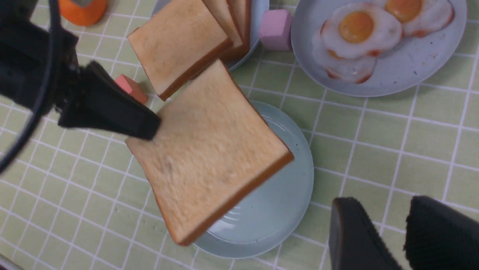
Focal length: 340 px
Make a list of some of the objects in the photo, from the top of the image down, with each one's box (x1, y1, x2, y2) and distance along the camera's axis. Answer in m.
gray plate: [292, 0, 467, 97]; 0.378 m
fried egg: [320, 3, 403, 59]; 0.389 m
pink cube: [259, 9, 292, 51]; 0.411 m
fried egg: [312, 30, 376, 84]; 0.392 m
gray plate: [195, 101, 314, 258]; 0.396 m

